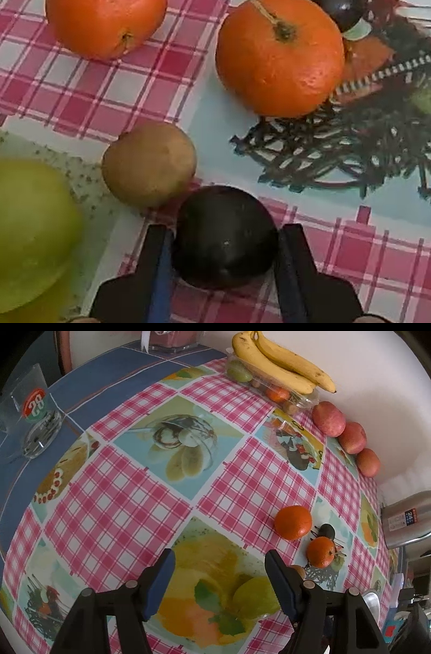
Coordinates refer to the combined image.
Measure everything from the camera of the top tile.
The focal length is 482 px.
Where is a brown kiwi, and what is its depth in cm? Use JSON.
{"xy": [149, 163], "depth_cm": 12.5}
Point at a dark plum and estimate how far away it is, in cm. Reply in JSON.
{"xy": [224, 240], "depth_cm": 11.2}
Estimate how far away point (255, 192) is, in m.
0.138
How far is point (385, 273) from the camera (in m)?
0.122
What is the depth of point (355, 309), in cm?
8.6
